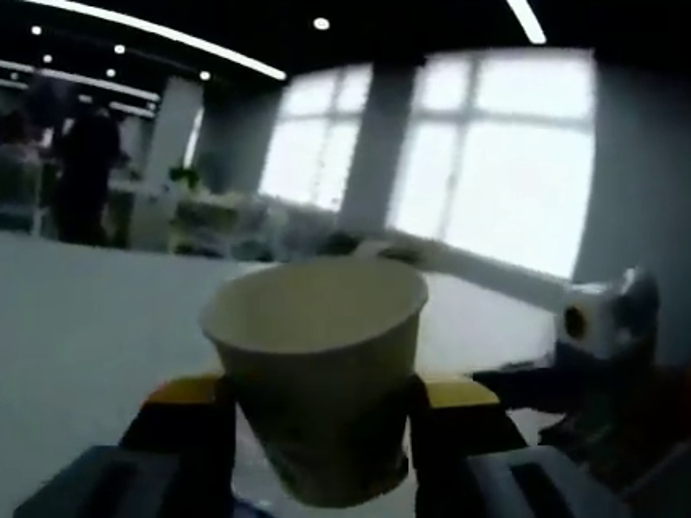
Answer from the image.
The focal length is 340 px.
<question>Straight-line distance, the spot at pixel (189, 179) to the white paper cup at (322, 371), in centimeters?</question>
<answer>351.0cm</answer>
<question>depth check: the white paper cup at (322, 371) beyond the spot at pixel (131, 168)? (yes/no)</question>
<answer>No</answer>
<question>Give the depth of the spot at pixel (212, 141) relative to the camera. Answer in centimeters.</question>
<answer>558.0cm</answer>
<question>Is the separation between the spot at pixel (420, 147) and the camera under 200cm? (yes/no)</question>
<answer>No</answer>
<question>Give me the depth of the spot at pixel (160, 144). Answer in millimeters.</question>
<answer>4710mm</answer>
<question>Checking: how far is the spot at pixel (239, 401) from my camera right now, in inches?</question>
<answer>3.6in</answer>
